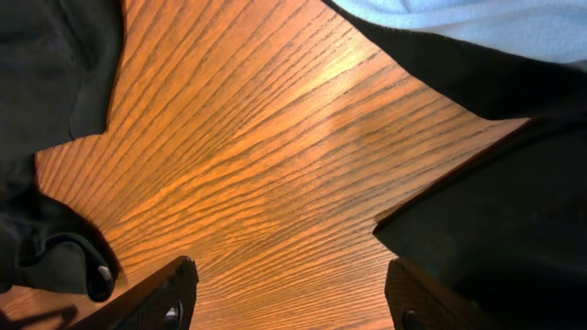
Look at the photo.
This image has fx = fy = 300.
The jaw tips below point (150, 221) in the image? yes
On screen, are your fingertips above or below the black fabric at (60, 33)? below
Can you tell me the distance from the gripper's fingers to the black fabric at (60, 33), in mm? 252 mm
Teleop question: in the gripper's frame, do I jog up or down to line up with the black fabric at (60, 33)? up
